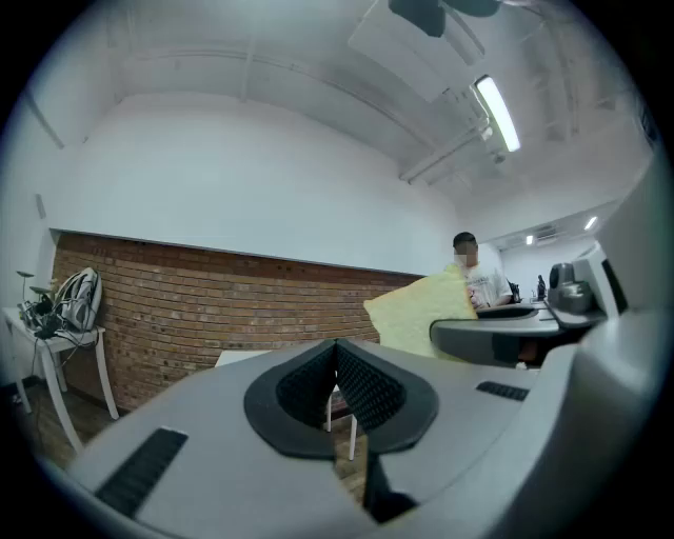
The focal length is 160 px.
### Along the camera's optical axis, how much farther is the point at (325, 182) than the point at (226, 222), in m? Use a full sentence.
From the viewpoint, the point at (325, 182) is farther than the point at (226, 222) by approximately 0.42 metres.

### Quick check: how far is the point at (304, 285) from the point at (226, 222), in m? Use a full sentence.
The estimated distance from the point at (226, 222) to the point at (304, 285) is 0.71 metres.

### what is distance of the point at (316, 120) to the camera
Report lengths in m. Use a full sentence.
The point at (316, 120) has a depth from the camera of 1.39 metres.

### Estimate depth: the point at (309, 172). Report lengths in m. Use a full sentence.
The distance between the lens and the point at (309, 172) is 1.24 metres.

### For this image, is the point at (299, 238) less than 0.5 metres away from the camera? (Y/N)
N

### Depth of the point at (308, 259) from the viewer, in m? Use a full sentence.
The distance from the camera to the point at (308, 259) is 1.12 metres.

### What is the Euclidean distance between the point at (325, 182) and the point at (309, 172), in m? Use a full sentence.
distance from the point at (325, 182) to the point at (309, 172) is roughly 0.17 metres

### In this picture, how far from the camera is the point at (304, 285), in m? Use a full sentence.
The camera's distance to the point at (304, 285) comes out to 1.21 metres.

